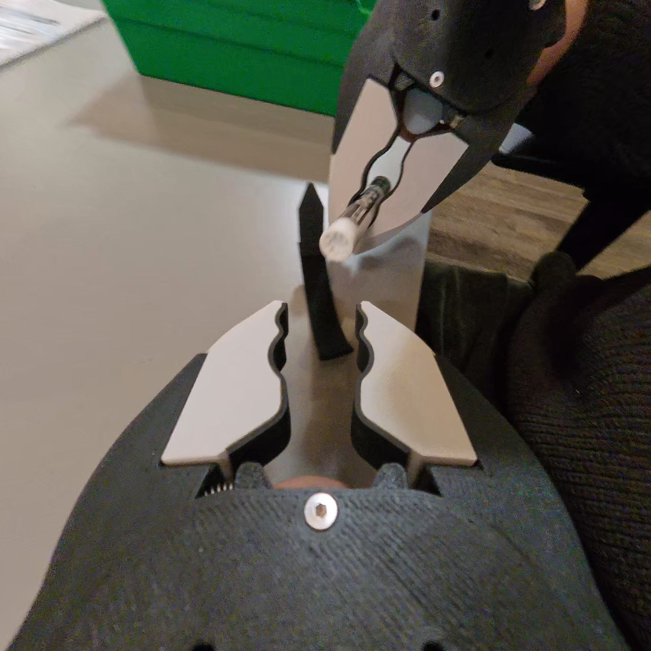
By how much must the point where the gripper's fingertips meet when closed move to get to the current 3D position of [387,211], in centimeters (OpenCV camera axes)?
(4.2, -6.6, 3.3)

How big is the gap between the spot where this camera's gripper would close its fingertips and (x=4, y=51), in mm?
550

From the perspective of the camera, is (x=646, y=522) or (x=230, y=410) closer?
(x=230, y=410)

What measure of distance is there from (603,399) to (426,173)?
16.8 cm

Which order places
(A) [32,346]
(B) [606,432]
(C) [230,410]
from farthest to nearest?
(A) [32,346] → (B) [606,432] → (C) [230,410]

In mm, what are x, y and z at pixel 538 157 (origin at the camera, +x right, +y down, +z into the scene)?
(207, -163, 265)

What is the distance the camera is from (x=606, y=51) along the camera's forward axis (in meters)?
0.179

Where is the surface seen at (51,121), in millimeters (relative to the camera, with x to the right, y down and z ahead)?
(-286, -213, 285)

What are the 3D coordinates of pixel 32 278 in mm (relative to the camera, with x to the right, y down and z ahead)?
(-213, -34, 199)

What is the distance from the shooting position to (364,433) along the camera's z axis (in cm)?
7.2

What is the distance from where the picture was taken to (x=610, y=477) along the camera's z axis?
0.464 feet

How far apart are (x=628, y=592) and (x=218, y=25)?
1.738 feet

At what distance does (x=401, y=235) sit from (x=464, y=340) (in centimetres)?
12.7

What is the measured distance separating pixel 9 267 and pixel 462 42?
31.9 centimetres

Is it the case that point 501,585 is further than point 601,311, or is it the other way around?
point 601,311

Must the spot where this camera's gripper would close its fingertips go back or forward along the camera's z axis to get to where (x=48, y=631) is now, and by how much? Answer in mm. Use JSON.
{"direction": "back", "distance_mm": 104}

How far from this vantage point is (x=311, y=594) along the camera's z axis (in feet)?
0.134

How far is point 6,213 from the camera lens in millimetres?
224

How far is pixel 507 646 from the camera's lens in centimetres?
3.7

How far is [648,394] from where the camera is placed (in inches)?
5.74

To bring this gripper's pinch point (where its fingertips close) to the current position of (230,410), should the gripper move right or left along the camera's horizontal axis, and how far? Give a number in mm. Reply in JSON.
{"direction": "left", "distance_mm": 24}

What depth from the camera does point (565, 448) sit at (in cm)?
15.9

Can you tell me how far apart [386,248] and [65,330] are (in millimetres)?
250

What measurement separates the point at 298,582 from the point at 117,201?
30.8 centimetres

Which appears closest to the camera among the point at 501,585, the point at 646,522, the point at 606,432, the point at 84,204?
the point at 501,585

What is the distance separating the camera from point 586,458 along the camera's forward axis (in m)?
0.150
